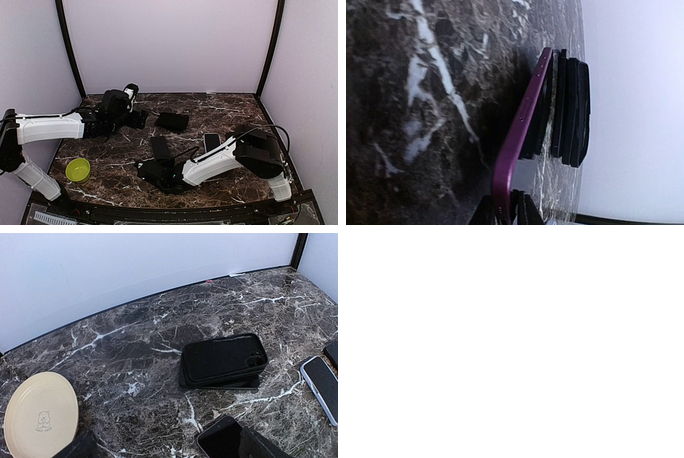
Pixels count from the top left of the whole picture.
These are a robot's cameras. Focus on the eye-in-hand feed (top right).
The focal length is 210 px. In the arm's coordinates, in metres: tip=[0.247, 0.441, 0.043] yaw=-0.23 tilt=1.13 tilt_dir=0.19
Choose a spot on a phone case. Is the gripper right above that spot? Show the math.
Phone case: pixel (570, 112)
Going straight down, the gripper lands at: (459, 189)
Gap right in the picture ≈ 0.189 m
Gap up in the picture ≈ 0.021 m
Picture right, in the arm's axes = (cos(yaw), sin(yaw)) = (cos(-0.23), sin(-0.23)) = (0.974, -0.228)
Picture up, in the arm's axes = (-sin(yaw), cos(yaw)) = (0.228, 0.974)
Move = gap right · picture right + gap up · picture up = 0.189 · (0.974, -0.228) + 0.021 · (0.228, 0.974) = (0.189, -0.023) m
Target = tip + move = (0.247, 0.441) + (0.189, -0.023) = (0.436, 0.418) m
Length of the move = √(0.189² + (-0.023)²) = 0.190 m
Lined up (within 0.02 m)? 0.190 ≥ 0.02, so no
